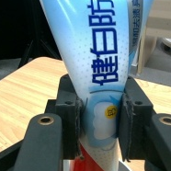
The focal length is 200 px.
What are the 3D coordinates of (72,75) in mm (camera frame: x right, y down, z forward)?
(-5, -4, 81)

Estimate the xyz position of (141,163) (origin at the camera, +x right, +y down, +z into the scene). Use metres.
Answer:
(0.073, 0.102, 0.269)

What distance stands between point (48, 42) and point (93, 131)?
4.835 feet

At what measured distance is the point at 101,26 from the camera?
2.90 inches

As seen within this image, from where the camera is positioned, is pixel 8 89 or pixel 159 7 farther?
pixel 159 7

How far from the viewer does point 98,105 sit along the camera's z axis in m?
0.08

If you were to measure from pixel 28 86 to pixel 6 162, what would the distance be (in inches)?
14.62

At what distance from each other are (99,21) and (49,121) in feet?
0.13

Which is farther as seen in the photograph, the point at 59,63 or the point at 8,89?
the point at 59,63

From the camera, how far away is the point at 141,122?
77 millimetres

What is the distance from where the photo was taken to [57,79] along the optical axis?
1.445ft

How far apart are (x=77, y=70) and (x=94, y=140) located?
0.03 meters

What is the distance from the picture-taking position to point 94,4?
0.236ft

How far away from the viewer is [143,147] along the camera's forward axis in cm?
8.0

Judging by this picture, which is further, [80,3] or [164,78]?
[164,78]

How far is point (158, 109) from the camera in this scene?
35.3 centimetres

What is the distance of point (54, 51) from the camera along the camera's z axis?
1470mm
